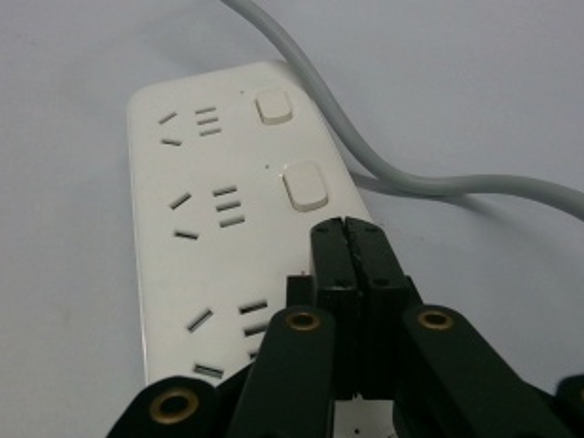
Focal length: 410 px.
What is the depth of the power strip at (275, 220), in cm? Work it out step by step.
Actual size ≈ 7.0 cm
Endpoints: (135, 231), (365, 213)
Apparent size = √((365 − 135)² + (231 − 213)²) = 231 px
Depth = focal length × actual size ÷ apparent size = 410 × 7.0 ÷ 231 = 12.4 cm
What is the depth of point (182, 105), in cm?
15.6
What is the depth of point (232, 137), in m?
0.145
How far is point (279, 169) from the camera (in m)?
0.135
